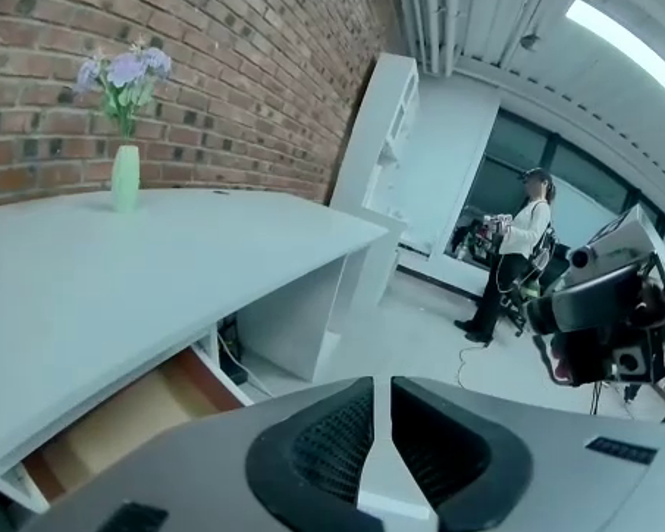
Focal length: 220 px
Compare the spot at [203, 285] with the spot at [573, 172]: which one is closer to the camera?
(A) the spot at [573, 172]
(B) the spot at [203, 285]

(B) the spot at [203, 285]

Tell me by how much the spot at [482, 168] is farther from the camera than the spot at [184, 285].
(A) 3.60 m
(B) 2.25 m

(B) 2.25 m

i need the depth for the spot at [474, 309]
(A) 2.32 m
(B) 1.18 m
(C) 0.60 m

(A) 2.32 m

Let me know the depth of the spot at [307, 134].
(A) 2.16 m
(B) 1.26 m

(B) 1.26 m

